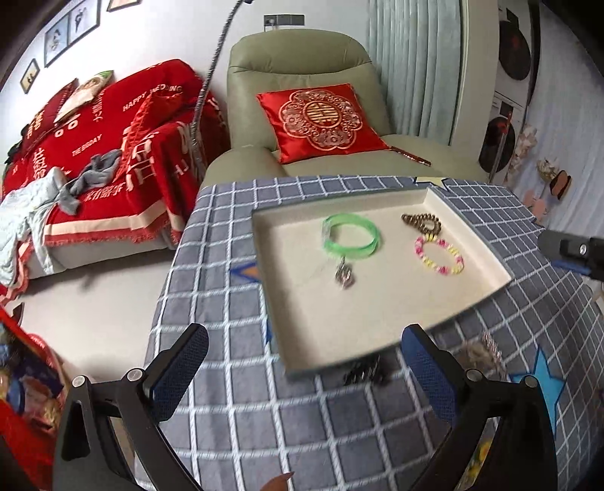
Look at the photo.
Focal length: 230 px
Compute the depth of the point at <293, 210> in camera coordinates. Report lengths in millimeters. 314
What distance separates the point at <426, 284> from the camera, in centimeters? 24.3
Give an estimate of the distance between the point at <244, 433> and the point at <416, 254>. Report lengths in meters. 0.275
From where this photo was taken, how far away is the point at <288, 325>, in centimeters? 21.5
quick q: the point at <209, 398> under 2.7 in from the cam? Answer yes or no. no
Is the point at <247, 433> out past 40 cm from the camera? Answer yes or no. no
